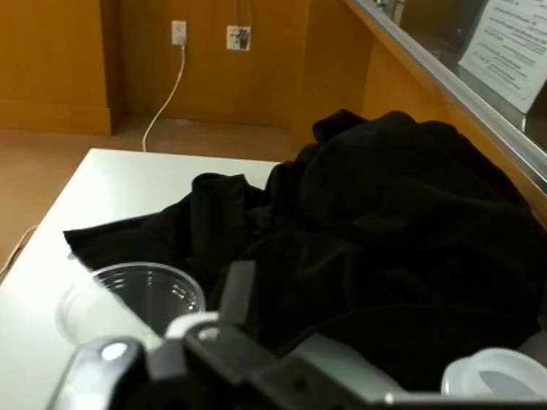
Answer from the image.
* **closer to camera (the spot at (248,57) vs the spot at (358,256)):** spot at (358,256)
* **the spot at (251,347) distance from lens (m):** 0.11
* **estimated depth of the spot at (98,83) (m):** 2.71
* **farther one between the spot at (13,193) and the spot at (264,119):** spot at (264,119)
